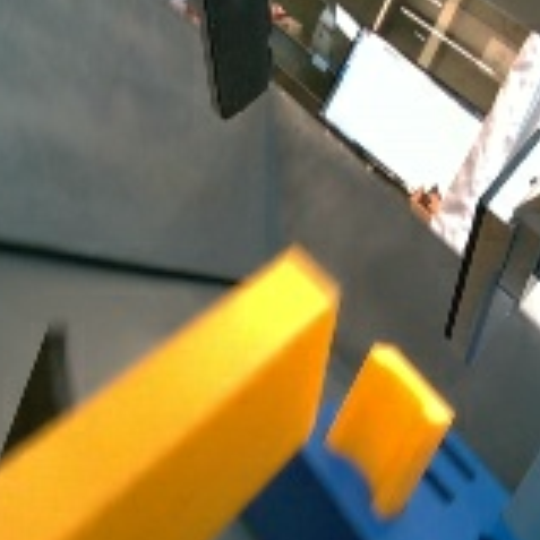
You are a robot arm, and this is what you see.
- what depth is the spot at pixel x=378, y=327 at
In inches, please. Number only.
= 22.2
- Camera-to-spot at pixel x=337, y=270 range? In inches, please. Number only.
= 23.6
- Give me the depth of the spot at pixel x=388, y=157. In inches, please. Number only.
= 93.2
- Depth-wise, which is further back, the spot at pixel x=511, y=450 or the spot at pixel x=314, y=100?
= spot at pixel x=314, y=100
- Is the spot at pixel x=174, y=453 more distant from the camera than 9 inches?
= No
